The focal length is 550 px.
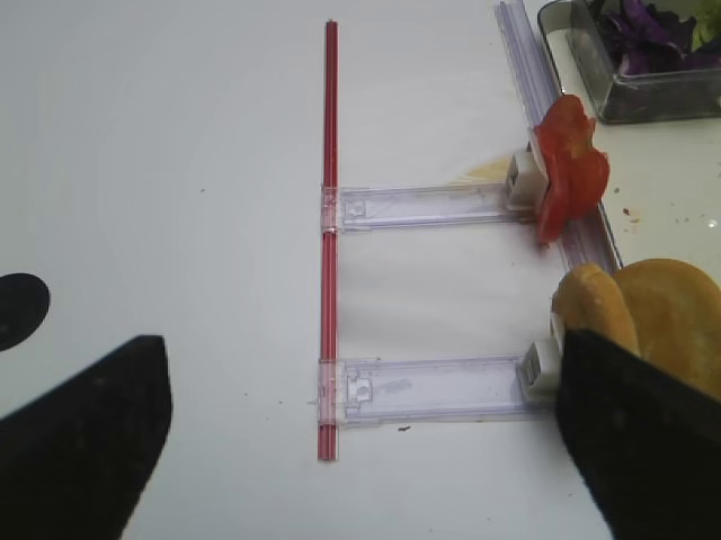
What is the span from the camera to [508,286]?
0.365 metres

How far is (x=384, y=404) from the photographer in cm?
32.7

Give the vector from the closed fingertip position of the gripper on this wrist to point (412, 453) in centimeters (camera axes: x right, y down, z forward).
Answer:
(2.8, 9.1, 19.1)

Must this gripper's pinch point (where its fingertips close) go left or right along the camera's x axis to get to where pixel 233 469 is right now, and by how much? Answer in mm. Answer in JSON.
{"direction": "left", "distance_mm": 73}

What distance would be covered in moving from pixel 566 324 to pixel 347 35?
0.347m

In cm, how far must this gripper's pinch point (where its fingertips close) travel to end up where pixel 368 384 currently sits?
22.1

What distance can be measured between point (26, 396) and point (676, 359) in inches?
14.44

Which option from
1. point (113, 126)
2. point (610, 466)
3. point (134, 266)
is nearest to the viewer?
point (610, 466)

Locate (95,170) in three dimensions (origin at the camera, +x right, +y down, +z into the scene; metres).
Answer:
(-0.212, -0.058, 0.442)

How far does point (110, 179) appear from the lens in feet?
1.430

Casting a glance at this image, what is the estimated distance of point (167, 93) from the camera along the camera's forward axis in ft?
1.598

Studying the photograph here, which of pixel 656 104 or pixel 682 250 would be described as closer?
pixel 682 250

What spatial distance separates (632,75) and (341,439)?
0.323m

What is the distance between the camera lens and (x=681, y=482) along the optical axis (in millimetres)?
79

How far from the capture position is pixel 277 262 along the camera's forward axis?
1.263ft

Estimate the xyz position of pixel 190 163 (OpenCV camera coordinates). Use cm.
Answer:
(-13.6, -6.4, 44.1)

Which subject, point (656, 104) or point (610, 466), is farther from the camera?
point (656, 104)

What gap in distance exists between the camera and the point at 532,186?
1.214 feet

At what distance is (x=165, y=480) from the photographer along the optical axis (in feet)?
1.022

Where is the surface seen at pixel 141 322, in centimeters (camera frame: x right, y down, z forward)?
(-14.6, 5.2, 36.6)

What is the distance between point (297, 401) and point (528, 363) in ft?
0.449

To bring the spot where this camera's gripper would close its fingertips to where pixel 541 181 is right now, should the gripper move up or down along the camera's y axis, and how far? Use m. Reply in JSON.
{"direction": "up", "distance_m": 0.068}

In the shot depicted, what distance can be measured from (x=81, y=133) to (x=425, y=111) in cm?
28.8

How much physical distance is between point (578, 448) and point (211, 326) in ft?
0.942

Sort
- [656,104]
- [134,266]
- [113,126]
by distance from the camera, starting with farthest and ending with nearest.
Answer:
[113,126], [656,104], [134,266]

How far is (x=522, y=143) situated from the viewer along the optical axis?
0.432 m

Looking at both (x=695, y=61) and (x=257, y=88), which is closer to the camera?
(x=695, y=61)
